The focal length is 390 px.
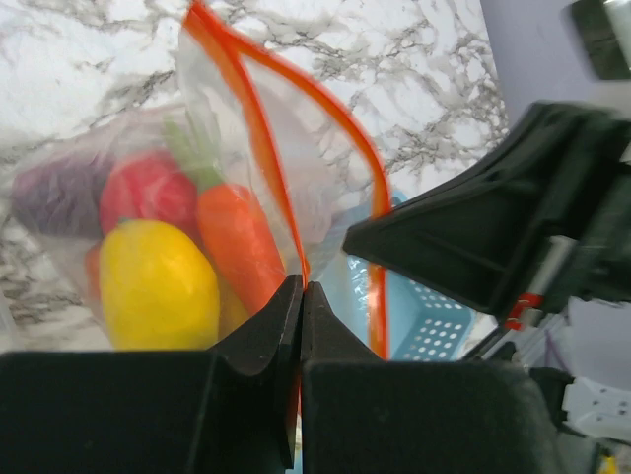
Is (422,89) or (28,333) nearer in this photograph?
(28,333)

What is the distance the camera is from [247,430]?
0.054 m

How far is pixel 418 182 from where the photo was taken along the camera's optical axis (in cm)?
56.9

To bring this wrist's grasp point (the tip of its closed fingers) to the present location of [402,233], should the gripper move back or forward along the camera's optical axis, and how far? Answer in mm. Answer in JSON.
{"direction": "forward", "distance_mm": 50}

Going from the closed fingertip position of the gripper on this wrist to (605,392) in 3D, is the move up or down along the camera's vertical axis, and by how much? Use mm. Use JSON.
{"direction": "down", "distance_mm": 171}

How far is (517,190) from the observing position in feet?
0.570

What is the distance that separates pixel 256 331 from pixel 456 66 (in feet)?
2.223

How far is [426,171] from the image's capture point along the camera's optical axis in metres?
0.581

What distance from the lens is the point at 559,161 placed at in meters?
0.167

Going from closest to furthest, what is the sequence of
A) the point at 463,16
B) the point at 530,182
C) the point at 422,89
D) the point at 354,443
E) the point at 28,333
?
the point at 354,443, the point at 530,182, the point at 28,333, the point at 422,89, the point at 463,16

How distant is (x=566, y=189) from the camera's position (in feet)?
0.540

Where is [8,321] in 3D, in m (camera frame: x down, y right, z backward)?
(0.061, -0.237, -0.292)

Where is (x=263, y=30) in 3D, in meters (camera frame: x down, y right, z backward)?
(-0.240, -0.062, -0.436)

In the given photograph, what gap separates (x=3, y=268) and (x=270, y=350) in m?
0.315

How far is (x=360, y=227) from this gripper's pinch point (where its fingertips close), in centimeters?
6.9

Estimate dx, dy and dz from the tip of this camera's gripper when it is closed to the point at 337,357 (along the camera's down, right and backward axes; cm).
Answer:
(0.4, 1.0, 7.3)

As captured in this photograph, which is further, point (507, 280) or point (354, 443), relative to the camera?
point (507, 280)

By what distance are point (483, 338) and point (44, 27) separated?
68.7cm

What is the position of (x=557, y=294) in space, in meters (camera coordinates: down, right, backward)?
(0.024, 0.108, -0.173)

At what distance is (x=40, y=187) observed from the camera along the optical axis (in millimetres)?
307

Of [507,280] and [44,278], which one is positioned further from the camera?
[44,278]

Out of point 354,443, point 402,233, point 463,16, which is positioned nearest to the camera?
point 354,443

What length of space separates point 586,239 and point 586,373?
83.4 centimetres

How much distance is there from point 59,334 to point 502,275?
33.1 cm

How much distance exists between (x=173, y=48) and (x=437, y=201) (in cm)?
32.3

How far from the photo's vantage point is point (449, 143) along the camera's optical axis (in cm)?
61.6

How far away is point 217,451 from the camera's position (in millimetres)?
40
